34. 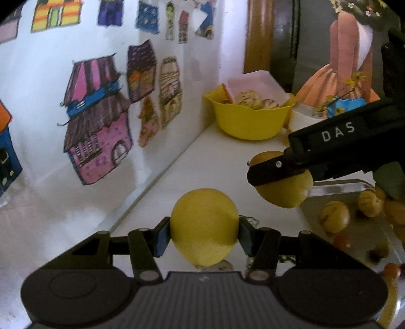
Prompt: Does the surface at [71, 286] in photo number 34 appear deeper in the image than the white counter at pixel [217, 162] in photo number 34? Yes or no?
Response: No

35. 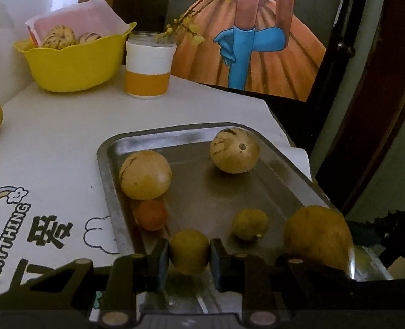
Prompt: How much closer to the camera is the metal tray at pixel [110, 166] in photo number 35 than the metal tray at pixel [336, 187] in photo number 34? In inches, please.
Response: 1.9 inches

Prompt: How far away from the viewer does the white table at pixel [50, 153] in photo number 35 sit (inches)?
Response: About 9.7 inches

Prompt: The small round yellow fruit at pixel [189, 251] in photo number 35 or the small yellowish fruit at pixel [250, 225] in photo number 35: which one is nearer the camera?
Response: The small round yellow fruit

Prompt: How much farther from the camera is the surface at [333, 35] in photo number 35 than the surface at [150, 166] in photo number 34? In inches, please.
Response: 20.7 inches

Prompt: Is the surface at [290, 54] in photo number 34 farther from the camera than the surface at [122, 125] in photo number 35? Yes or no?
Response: Yes

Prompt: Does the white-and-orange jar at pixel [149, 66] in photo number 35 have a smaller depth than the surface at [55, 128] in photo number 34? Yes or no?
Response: No

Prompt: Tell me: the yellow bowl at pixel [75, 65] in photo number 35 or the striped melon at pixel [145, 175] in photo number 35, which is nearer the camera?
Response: The striped melon

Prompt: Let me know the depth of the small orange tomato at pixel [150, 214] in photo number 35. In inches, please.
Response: About 7.4 inches

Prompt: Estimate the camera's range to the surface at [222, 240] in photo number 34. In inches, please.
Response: About 4.6 inches

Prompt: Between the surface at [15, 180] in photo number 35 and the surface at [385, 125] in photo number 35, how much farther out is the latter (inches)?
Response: About 18.2 inches

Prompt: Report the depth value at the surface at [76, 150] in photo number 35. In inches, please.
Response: About 10.3 inches

